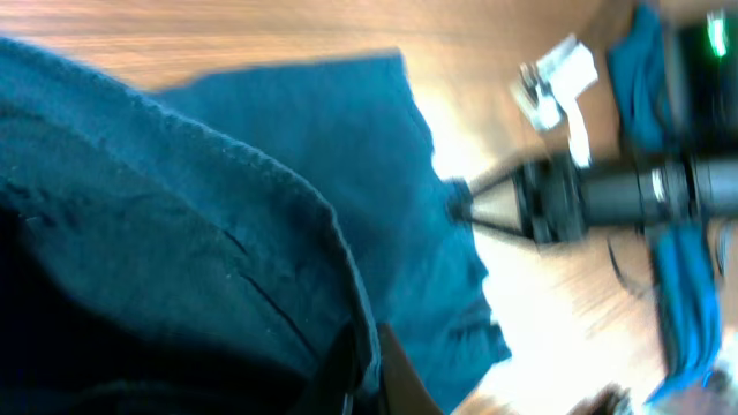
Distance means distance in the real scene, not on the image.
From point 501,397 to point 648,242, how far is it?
1.284ft

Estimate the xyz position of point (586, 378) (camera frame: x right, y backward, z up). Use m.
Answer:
(0.286, -0.490, -0.225)

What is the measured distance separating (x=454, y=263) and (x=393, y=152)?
0.428 ft

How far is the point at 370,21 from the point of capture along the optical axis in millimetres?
355

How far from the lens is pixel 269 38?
0.304 metres

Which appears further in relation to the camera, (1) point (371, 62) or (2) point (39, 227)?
(1) point (371, 62)

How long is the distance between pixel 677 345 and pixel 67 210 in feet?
2.659

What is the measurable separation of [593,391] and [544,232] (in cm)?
39.3

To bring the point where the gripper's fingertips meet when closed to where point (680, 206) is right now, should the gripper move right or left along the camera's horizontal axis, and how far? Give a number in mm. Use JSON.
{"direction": "right", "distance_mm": 184}

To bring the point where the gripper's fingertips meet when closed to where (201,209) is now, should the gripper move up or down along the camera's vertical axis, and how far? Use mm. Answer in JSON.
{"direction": "up", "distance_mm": 33}

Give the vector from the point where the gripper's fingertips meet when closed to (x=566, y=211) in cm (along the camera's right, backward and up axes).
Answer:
(12.4, -13.7, 3.2)

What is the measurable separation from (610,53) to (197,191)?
62.0 cm

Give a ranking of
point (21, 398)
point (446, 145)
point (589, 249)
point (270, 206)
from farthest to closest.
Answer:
point (589, 249)
point (446, 145)
point (270, 206)
point (21, 398)

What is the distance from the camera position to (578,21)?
0.538 m

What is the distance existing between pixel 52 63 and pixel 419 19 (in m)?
0.312

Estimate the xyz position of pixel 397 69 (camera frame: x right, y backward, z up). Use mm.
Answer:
(27, -365, 136)

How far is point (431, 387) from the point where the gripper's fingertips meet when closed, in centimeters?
30.3

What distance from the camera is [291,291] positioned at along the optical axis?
292 mm

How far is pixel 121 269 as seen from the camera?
9.30 inches

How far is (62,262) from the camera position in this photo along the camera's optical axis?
0.221m

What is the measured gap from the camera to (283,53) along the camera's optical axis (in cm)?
30.9

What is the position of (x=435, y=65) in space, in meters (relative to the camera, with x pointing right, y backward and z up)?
(0.069, -0.393, 0.151)

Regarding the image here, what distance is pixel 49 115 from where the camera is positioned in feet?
0.714

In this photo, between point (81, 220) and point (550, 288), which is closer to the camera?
point (81, 220)

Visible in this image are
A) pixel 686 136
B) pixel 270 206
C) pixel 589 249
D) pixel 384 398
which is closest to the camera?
pixel 384 398

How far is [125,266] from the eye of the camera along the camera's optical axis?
238mm

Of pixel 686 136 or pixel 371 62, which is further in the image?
pixel 371 62
